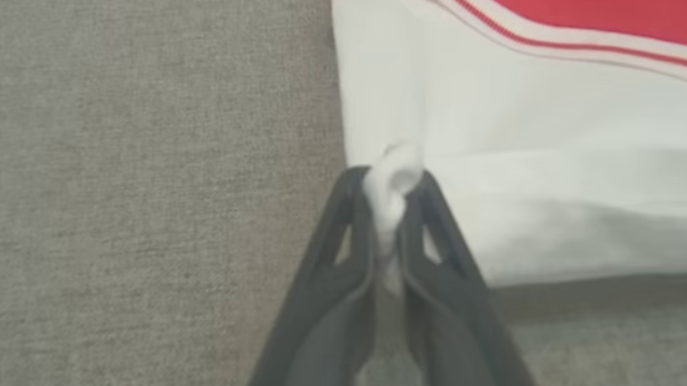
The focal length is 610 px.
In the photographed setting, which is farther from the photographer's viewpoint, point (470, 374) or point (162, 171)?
point (162, 171)

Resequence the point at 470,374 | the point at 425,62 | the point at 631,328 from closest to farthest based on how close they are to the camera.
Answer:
the point at 470,374, the point at 631,328, the point at 425,62

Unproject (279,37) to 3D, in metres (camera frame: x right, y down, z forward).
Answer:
(-0.020, -0.048, 0.190)

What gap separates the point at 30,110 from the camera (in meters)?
0.18

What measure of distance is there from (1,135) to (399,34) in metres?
0.11

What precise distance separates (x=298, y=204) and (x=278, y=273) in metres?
0.02

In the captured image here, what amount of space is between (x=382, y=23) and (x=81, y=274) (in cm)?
9.4

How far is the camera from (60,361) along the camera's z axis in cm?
13.4

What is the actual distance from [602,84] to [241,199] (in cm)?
9.5

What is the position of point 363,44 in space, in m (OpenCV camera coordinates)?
(0.005, -0.037, 0.152)

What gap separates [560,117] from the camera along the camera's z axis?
0.467 feet

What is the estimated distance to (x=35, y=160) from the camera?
0.17 m

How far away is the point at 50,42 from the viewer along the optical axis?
19.3 centimetres

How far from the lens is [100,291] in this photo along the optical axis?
0.14 m

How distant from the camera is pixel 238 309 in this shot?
139 millimetres

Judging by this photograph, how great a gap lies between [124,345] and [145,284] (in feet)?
0.05

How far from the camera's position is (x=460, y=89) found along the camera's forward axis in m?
0.15

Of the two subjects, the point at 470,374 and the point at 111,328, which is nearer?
the point at 470,374

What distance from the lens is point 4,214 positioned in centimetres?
15.6

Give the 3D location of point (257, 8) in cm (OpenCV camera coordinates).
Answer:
(-2.8, -6.1, 19.9)

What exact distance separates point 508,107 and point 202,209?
7.9cm

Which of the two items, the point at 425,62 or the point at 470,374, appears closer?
the point at 470,374

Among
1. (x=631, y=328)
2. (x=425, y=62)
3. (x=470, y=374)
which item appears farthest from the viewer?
(x=425, y=62)
